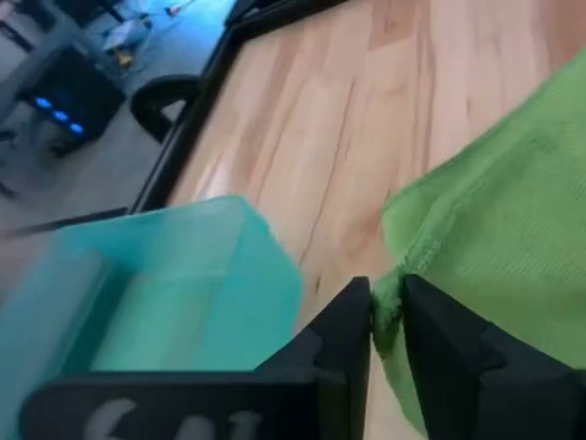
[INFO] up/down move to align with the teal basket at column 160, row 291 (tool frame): down by 86 mm
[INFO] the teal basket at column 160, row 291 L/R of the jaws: left
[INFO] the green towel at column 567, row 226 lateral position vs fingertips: right by 81 mm
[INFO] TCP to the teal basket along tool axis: 152 mm
